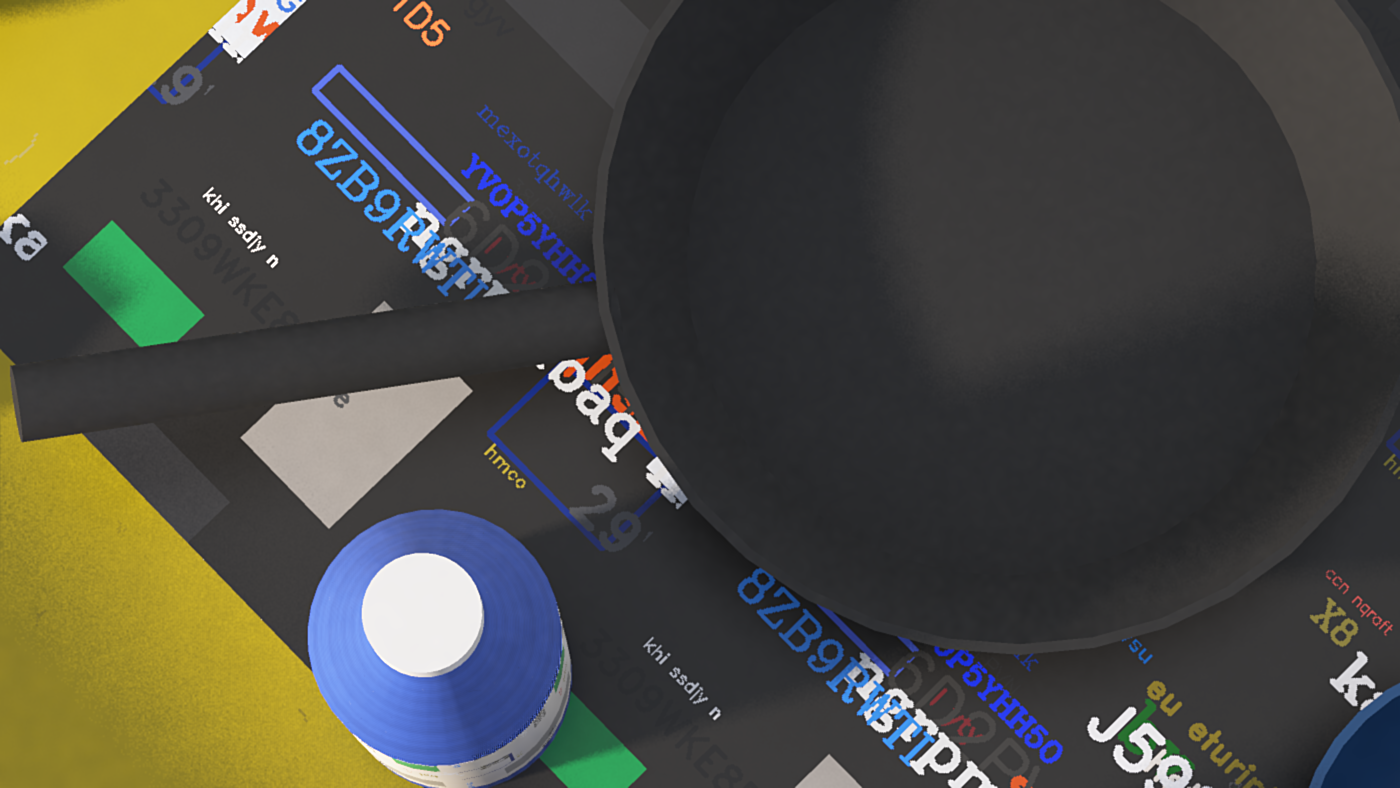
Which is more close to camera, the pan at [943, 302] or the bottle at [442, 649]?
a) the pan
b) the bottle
b

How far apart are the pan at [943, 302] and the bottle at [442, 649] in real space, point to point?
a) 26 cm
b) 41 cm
a

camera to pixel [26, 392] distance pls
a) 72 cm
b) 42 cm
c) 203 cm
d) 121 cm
d

